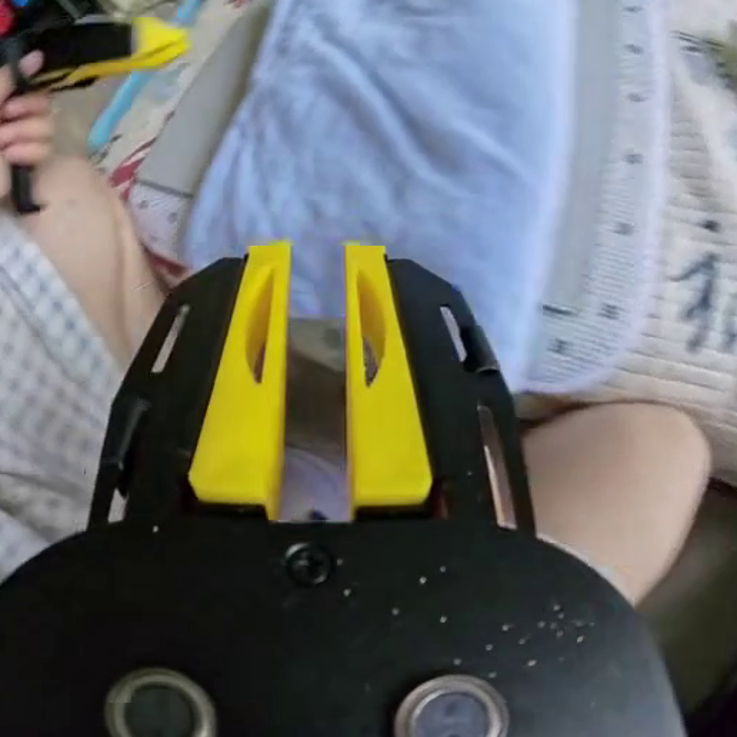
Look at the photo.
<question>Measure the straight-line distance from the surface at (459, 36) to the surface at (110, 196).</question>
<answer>~434mm</answer>
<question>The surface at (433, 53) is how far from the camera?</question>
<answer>~258mm</answer>
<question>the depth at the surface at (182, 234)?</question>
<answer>~401mm</answer>
